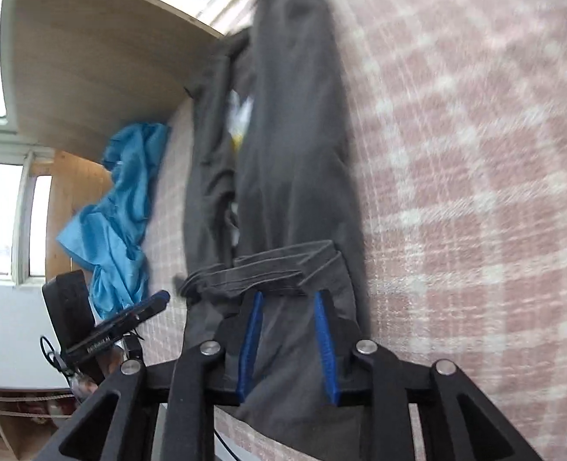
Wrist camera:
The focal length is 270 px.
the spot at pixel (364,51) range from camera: 18 cm
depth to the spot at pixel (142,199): 52 cm
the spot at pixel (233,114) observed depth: 31 cm
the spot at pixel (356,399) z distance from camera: 6 cm
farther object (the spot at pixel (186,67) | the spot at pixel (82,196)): the spot at pixel (82,196)
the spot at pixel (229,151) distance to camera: 30 cm
